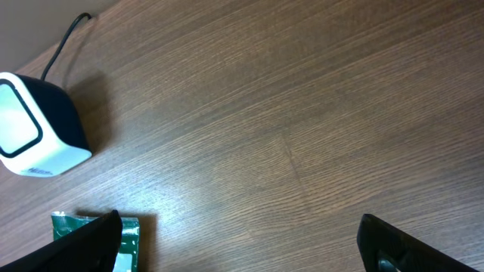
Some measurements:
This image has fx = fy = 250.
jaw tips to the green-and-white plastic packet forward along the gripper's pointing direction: 17.6 centimeters
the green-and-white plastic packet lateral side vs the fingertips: left
